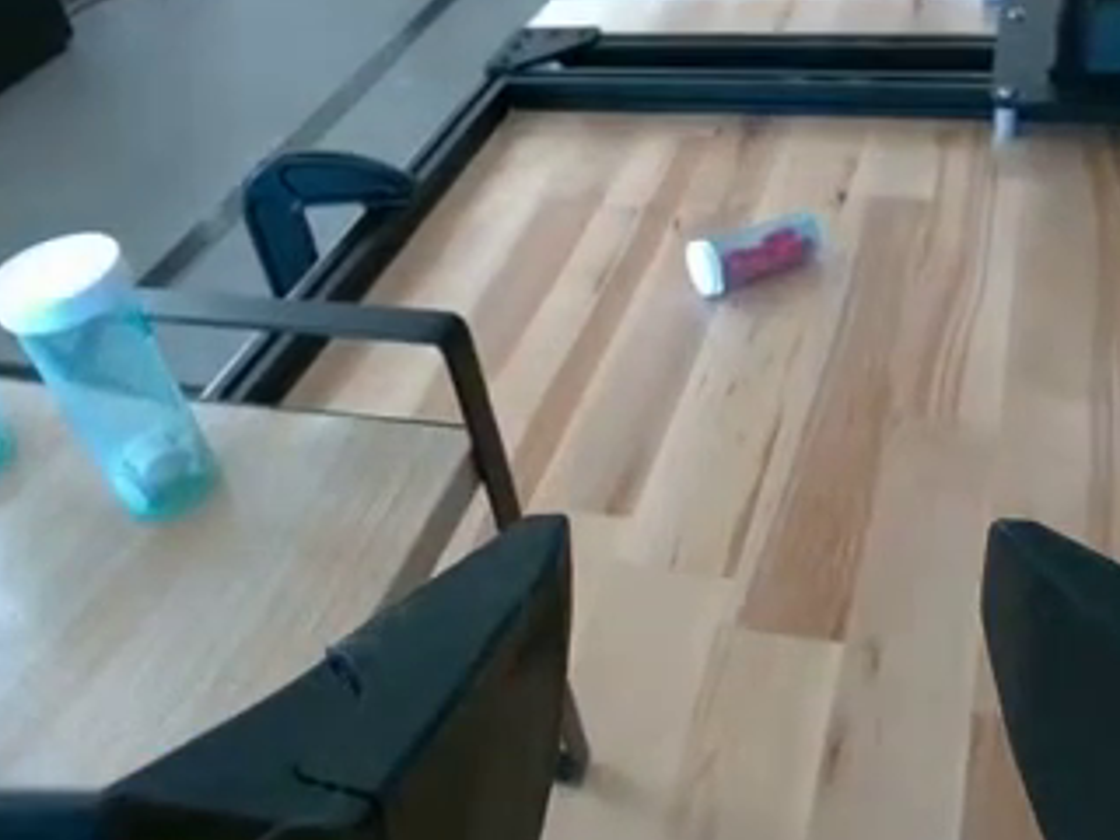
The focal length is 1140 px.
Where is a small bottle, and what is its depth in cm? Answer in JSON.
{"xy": [64, 295], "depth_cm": 22.5}
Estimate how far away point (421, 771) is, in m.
0.062
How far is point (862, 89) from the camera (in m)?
0.662
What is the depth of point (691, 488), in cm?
45.1
